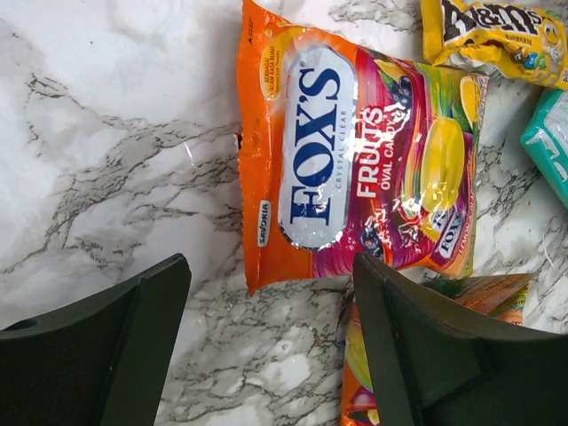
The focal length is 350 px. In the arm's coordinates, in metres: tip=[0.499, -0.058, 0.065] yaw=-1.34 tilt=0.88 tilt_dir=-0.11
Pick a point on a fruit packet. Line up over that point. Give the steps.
Fruit packet: at (358, 150)
Spot straight below the gripper: (258, 255)
Error right in the picture ~ 0.049 m
Error up in the picture ~ 0.050 m
Picture right, in the arm's axes = (cos(yaw), sin(yaw)) = (cos(-1.34), sin(-1.34)) = (0.229, -0.973)
Picture up, in the arm's axes = (-sin(yaw), cos(yaw)) = (0.973, 0.229)
Move = error right * picture right + error up * picture up = 0.049 * (0.229, -0.973) + 0.050 * (0.973, 0.229) = (0.060, -0.036) m
Target = tip + move = (0.499, -0.058) + (0.060, -0.036) = (0.559, -0.094) m
Distance to move = sqrt(0.060**2 + (-0.036)**2) = 0.070 m
Lined up before the move (within 0.02 m)? 0.070 >= 0.02, so no
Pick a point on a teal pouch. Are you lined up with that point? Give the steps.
Teal pouch: at (545, 137)
Spot straight below the gripper: (258, 255)
Error right in the picture ~ 0.206 m
Error up in the picture ~ 0.069 m
Picture right, in the arm's axes = (cos(yaw), sin(yaw)) = (cos(-1.34), sin(-1.34)) = (0.229, -0.973)
Picture up, in the arm's axes = (-sin(yaw), cos(yaw)) = (0.973, 0.229)
Move = error right * picture right + error up * picture up = 0.206 * (0.229, -0.973) + 0.069 * (0.973, 0.229) = (0.114, -0.185) m
Target = tip + move = (0.499, -0.058) + (0.114, -0.185) = (0.613, -0.243) m
Distance to move = sqrt(0.114**2 + (-0.185)**2) = 0.217 m
Lined up (within 0.02 m)? 0.217 >= 0.02, so no
